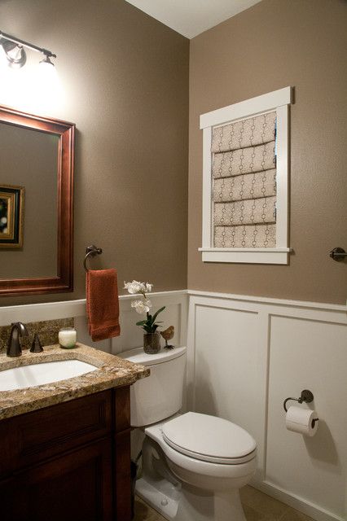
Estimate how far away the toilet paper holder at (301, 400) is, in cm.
184.0
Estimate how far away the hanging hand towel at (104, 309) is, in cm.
182.5
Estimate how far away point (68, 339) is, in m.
1.649
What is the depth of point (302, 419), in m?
1.754
